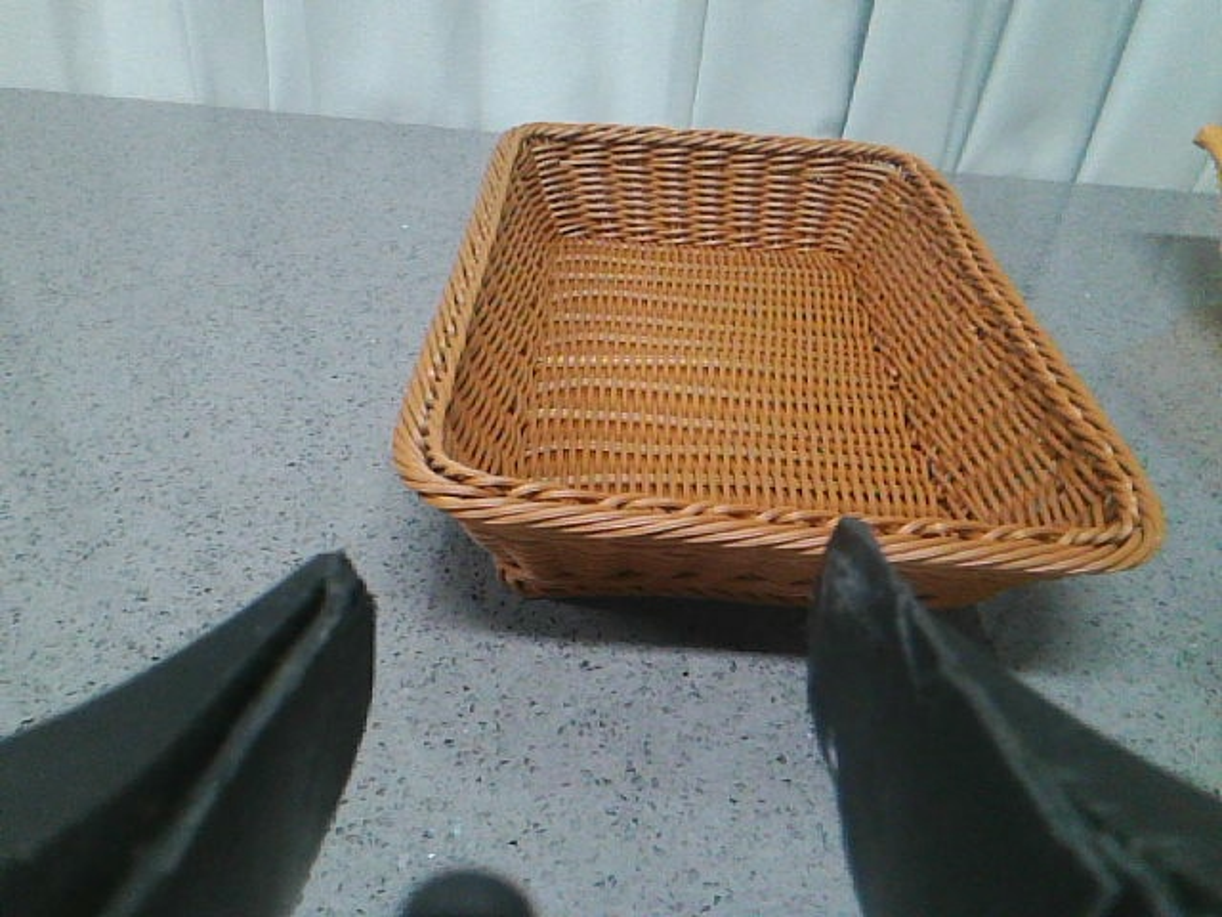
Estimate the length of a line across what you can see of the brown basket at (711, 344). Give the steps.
Actual size ~ 24.1 cm
Edge pixels: (421, 355), (1076, 376)
Apparent size = sqrt((1076 - 421)**2 + (376 - 355)**2) = 655 px
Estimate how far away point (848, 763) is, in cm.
10.3
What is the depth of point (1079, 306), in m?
0.555
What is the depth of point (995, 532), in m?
0.277
